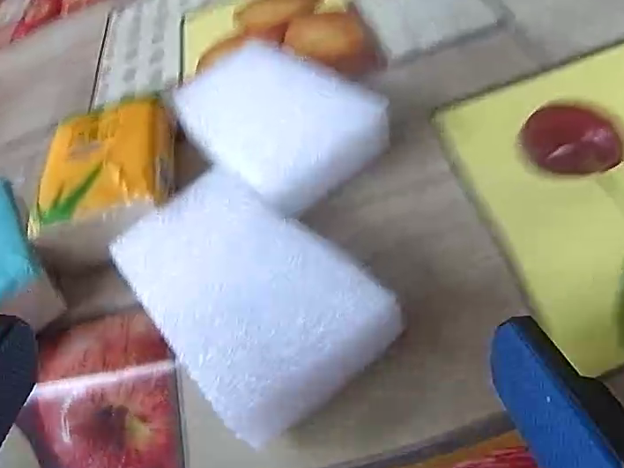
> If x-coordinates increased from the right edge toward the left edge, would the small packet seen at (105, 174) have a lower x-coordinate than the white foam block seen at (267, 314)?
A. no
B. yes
A
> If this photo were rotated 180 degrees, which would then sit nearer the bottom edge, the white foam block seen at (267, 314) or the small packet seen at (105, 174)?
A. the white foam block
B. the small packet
B
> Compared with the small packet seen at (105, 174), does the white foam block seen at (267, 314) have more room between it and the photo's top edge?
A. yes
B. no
A
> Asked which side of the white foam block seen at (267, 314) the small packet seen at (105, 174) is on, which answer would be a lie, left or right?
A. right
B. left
A
